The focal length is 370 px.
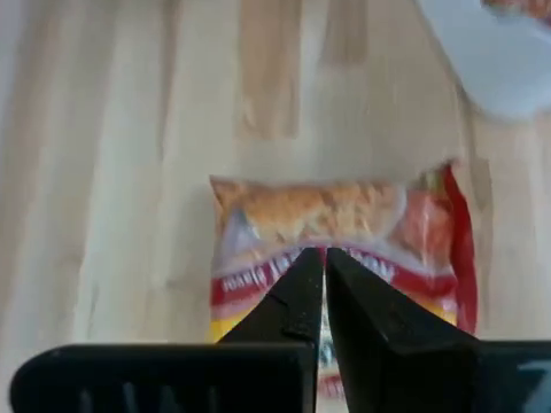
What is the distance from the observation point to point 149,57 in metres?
0.261

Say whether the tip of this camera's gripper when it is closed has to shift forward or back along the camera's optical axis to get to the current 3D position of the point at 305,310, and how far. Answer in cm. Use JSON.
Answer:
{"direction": "back", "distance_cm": 4.0}

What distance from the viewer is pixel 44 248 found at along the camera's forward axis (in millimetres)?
241

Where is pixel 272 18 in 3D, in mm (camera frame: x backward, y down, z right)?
(-250, -125, -2)

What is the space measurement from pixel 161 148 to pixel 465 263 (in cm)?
18.9

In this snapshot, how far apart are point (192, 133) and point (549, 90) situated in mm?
197

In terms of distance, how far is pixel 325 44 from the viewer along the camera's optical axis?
23.9 centimetres

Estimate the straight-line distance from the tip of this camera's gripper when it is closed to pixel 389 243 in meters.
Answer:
0.072

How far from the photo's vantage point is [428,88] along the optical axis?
0.219m

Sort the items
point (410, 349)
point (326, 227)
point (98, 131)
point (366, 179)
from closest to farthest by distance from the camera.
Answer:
point (410, 349)
point (326, 227)
point (366, 179)
point (98, 131)

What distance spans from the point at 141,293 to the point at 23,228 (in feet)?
0.306

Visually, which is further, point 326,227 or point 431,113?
point 431,113

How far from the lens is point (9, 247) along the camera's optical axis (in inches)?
9.65

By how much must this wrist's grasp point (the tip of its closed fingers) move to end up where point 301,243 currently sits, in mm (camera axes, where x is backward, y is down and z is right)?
(-67, -2, -4)

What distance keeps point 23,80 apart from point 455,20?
287mm

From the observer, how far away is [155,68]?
25.8 cm

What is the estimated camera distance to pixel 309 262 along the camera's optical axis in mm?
93

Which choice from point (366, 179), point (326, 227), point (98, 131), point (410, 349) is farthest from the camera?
point (98, 131)

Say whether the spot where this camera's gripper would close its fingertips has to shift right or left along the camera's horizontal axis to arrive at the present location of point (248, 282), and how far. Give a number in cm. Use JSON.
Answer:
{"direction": "left", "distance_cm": 2.9}

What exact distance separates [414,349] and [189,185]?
0.645ft

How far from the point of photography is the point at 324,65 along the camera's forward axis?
0.771 ft

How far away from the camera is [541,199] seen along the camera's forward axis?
0.638 ft

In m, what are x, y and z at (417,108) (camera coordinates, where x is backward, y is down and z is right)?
(-0.218, -0.058, 0.085)

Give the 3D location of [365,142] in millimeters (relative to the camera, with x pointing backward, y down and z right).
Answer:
(-219, -38, 54)

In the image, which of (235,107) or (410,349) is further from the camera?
(235,107)

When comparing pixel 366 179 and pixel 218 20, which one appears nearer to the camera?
pixel 366 179

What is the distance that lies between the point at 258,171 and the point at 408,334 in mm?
175
